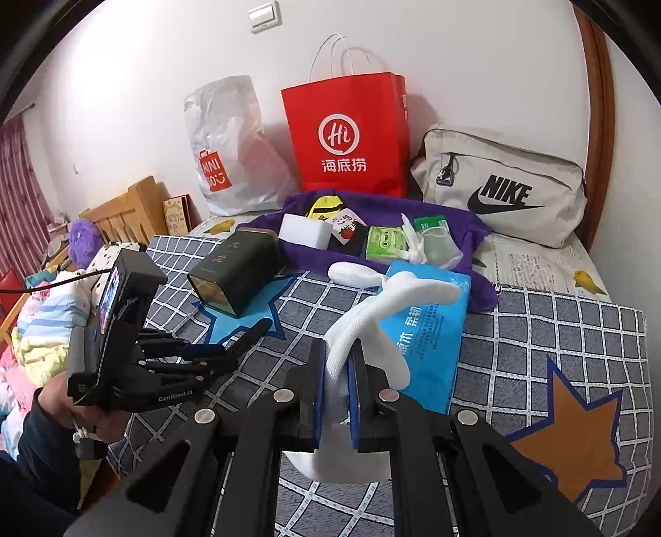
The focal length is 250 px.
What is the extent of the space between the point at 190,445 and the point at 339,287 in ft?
0.937

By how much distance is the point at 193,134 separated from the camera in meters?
0.426

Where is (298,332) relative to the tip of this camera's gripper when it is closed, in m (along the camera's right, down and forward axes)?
(-0.043, 0.022, 0.153)

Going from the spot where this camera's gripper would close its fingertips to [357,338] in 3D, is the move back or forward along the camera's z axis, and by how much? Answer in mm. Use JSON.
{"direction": "back", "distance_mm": 21}

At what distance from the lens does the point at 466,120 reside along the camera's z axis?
16.66 inches

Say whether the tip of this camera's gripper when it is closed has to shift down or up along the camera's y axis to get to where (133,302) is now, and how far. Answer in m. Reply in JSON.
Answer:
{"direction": "up", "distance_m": 0.023}

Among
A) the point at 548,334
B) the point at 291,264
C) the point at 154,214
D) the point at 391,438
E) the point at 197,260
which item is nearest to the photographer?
the point at 391,438

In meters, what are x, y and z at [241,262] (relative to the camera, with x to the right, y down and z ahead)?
(-0.118, -0.023, 0.305)

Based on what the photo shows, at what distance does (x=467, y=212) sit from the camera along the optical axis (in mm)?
380

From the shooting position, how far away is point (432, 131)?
1.300 ft

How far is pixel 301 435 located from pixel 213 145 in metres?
0.556

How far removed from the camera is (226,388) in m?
0.230

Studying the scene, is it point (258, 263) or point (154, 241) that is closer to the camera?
point (258, 263)

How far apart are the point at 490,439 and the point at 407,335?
137 millimetres

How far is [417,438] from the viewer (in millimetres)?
56

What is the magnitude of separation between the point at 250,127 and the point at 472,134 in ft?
1.424

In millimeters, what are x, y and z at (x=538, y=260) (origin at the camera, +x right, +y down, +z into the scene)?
(322, -33, 309)

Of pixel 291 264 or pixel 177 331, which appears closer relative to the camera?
pixel 177 331

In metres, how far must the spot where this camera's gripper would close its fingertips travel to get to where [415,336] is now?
0.083

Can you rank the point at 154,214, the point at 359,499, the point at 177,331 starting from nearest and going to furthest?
the point at 359,499 → the point at 177,331 → the point at 154,214

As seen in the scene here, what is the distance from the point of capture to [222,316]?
31.8 centimetres

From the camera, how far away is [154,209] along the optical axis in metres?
0.820

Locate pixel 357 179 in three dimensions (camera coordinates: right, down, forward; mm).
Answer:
(43, -204, 481)

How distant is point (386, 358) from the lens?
133 mm

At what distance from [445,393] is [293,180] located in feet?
1.773

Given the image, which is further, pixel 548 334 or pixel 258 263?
pixel 258 263

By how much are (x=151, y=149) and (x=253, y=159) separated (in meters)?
0.686
